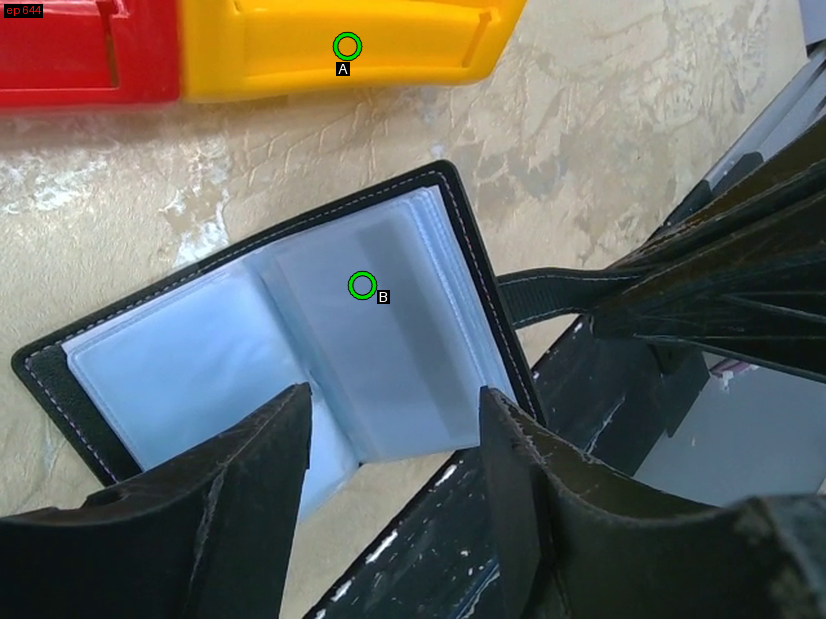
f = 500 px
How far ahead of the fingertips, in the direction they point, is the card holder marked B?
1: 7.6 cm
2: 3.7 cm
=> 2
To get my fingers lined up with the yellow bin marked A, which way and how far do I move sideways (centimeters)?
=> Left 1.4 cm
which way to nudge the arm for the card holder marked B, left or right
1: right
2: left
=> 2
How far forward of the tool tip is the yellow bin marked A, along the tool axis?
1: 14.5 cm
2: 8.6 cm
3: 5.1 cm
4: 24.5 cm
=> 2
